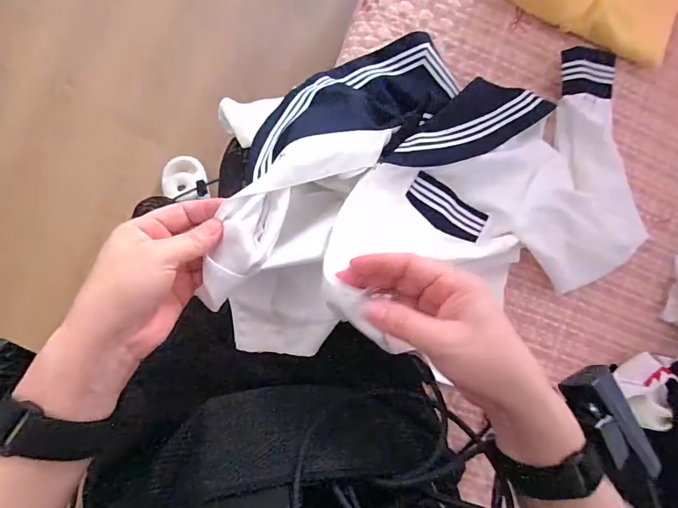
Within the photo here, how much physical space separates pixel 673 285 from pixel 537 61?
14.43 inches

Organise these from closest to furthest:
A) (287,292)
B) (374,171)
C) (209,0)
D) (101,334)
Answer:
(101,334), (287,292), (374,171), (209,0)

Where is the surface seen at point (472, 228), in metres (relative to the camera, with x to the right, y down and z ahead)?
(0.151, -0.029, 0.453)

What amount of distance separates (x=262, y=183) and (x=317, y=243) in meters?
0.07

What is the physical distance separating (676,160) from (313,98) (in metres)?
0.53

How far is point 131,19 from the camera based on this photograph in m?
1.07

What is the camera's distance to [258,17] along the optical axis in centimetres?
105.0

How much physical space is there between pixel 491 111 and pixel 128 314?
0.40 m

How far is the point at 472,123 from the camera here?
0.44 m

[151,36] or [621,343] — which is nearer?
[621,343]

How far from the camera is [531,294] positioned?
0.54 metres

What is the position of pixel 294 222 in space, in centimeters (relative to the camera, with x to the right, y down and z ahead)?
(-4.6, -3.3, 42.1)

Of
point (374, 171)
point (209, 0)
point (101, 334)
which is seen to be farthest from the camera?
point (209, 0)

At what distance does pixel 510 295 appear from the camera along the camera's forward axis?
53.4 centimetres

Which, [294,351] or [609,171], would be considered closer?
[294,351]

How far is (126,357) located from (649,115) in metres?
0.68

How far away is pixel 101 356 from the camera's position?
258mm

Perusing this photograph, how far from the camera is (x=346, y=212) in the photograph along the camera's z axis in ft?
1.26

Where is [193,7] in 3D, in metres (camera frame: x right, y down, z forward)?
(-0.370, -0.632, 1.054)

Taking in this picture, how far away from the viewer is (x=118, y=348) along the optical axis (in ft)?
0.87

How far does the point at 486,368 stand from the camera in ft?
0.80

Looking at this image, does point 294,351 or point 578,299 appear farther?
point 578,299

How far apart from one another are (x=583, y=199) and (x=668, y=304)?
251 mm
